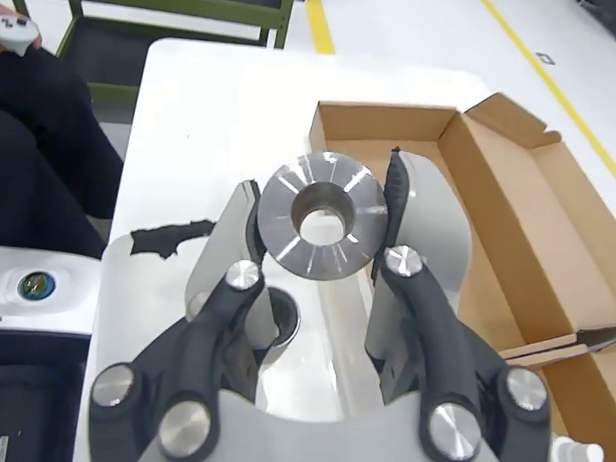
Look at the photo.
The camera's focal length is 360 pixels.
(1) Confirm or deny: the metal bushing at pixel (336, 184) is wider than 50 mm.
Solution: no
